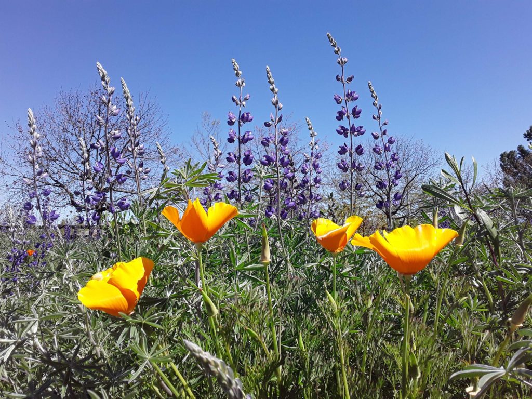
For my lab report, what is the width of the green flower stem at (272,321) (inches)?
0.1 inches
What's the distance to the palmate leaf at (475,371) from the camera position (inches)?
7.6 inches
